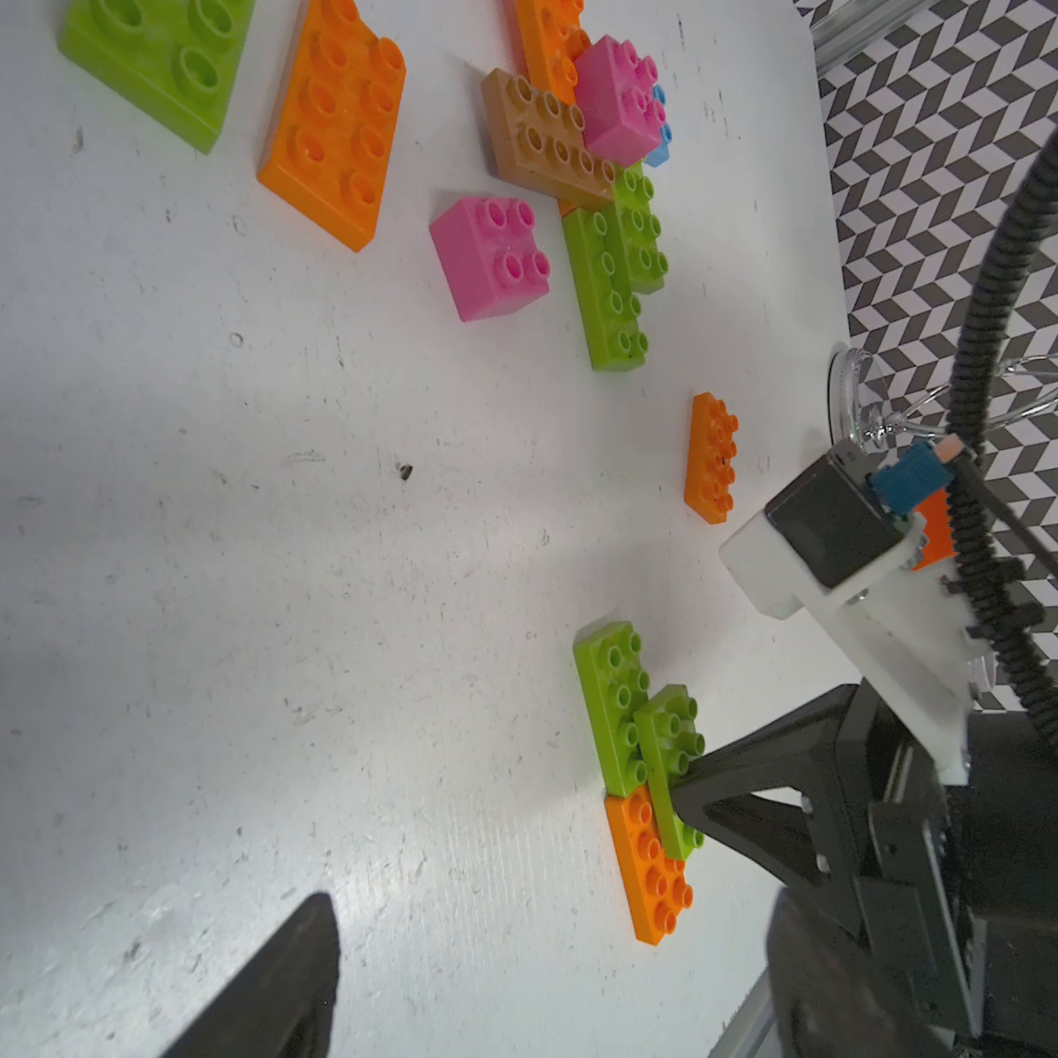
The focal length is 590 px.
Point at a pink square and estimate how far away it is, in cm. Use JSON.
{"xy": [495, 266], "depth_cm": 20.2}
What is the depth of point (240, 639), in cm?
15.1
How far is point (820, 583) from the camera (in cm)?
17.8
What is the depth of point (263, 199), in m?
0.17
